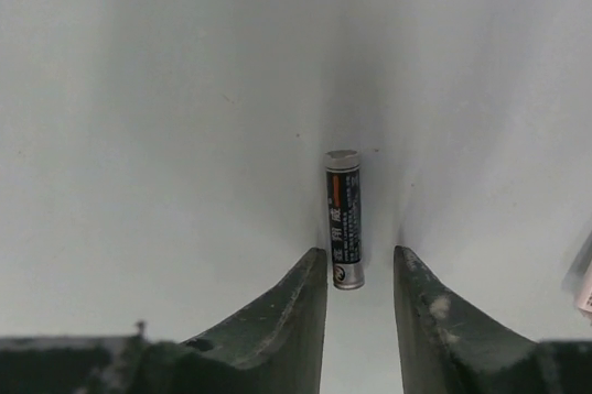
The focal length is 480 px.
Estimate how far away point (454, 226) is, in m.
0.148
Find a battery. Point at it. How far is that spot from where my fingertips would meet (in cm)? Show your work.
Where the fingertips would meet: pixel (360, 259), depth ≈ 14.9 cm
Battery: pixel (343, 190), depth ≈ 13.8 cm
Forward = object depth - fingertip depth = 13.8 - 14.9 = -1.1 cm
Right of the fingertips ≈ -0.5 cm
Down from the fingertips ≈ -2.1 cm
Total distance = √(forward² + right² + down²) = √((-1.1)² + (-0.5)² + (-2.1)²) = 2.4 cm
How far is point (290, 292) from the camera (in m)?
0.103
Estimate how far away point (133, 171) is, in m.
0.144
